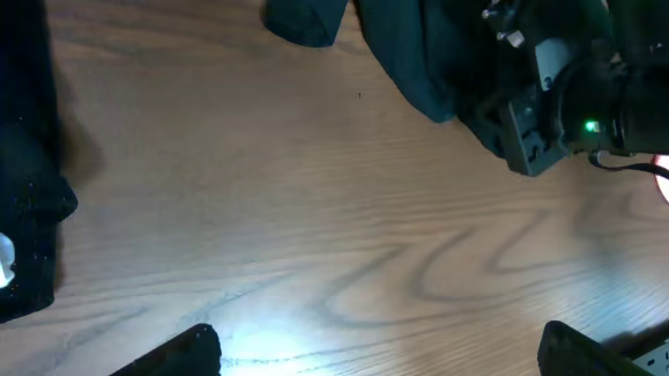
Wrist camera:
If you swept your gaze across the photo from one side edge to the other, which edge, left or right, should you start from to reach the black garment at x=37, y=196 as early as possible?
left
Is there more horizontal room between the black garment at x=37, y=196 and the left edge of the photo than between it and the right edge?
no
